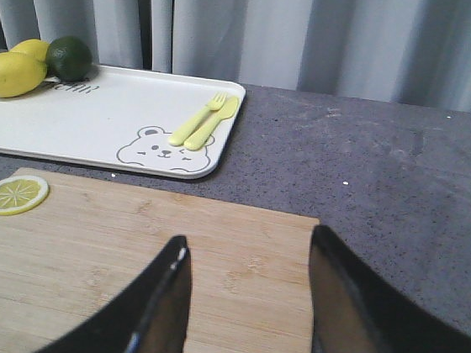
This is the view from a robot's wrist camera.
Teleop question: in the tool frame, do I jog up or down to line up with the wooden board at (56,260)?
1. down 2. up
1

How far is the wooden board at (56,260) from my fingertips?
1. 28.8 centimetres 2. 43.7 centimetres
1

